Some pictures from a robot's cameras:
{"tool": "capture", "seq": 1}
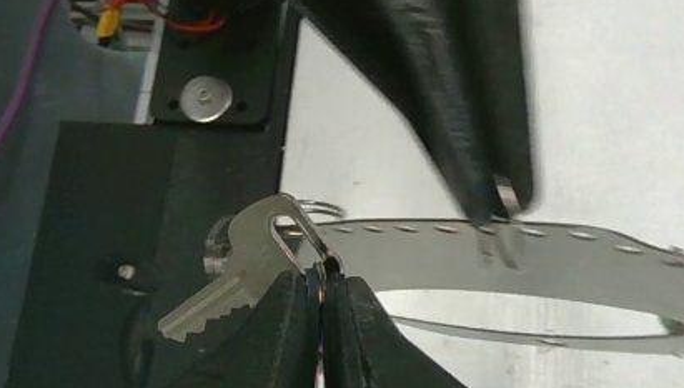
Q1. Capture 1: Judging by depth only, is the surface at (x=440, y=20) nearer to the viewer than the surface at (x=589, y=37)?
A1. yes

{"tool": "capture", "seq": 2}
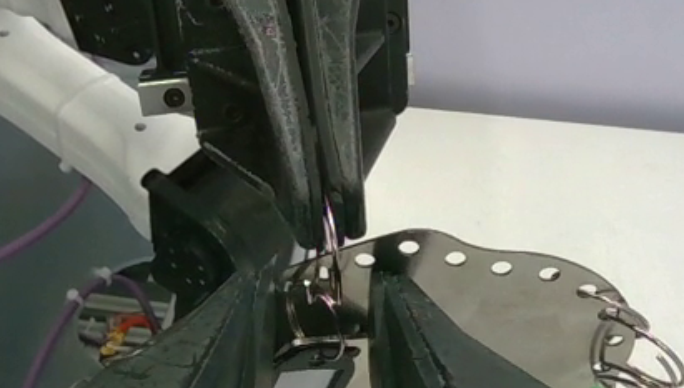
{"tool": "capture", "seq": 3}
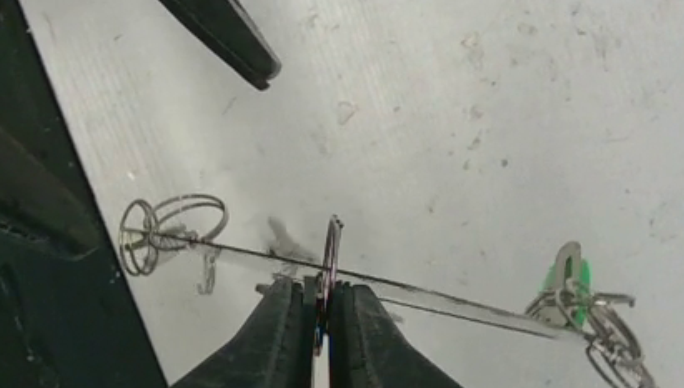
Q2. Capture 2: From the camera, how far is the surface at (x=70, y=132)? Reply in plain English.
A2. The depth is 43.0 centimeters.

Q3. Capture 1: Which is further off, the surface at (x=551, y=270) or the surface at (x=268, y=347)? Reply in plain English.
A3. It would be the surface at (x=551, y=270).

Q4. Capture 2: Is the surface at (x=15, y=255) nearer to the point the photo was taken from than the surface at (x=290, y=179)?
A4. no

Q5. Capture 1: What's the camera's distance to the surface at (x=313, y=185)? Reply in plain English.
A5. Roughly 40.3 centimeters from the viewpoint.

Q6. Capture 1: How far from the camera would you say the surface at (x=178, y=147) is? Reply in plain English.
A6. Approximately 41.5 centimeters.

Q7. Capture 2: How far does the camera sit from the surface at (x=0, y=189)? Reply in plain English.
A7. Its depth is about 60.2 centimeters.

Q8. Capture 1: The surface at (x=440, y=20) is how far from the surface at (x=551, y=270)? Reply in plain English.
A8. Best guess: 8.6 centimeters.

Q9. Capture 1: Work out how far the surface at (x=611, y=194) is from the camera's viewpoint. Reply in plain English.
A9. 38.7 centimeters from the camera.

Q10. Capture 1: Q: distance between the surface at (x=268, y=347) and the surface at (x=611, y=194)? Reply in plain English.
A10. It comes to 32.6 centimeters.

